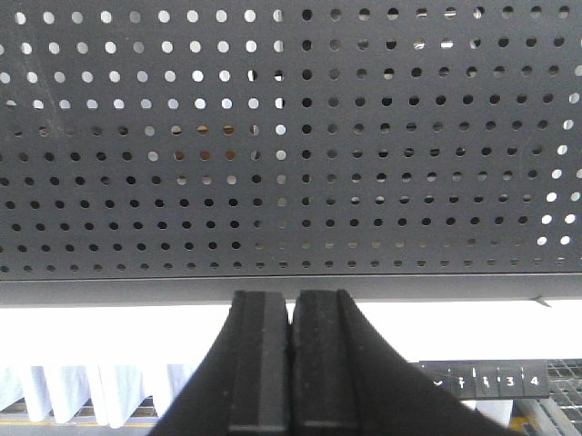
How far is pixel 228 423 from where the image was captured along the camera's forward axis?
0.066m

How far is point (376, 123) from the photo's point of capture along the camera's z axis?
27.4 centimetres

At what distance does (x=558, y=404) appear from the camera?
3.508ft

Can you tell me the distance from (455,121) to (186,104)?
6.37 inches

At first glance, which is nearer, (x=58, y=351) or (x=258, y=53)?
(x=258, y=53)

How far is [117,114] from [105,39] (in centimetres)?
4.3

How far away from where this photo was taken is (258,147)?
0.279 m

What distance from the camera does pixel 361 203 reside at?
0.294m

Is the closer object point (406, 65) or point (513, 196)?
point (406, 65)

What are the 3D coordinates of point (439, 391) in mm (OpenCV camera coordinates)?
(23, 29, 71)

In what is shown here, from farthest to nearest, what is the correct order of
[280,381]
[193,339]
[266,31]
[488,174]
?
[193,339], [488,174], [266,31], [280,381]

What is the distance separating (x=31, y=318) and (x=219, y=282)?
0.134 metres

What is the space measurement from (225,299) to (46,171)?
0.472ft

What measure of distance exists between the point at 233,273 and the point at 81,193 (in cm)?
11.2

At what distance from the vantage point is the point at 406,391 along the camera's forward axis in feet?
0.229

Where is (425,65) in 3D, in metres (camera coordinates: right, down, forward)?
(0.078, -0.080, 0.263)

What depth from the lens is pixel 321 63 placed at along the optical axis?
0.859 feet

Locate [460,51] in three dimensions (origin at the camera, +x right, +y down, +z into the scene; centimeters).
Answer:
(9.8, -8.8, 26.0)

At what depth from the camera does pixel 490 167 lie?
0.285m

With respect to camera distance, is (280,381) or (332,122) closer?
(280,381)

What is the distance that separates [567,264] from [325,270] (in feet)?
0.549

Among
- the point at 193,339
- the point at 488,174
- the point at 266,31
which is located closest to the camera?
the point at 266,31

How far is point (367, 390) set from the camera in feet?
0.230
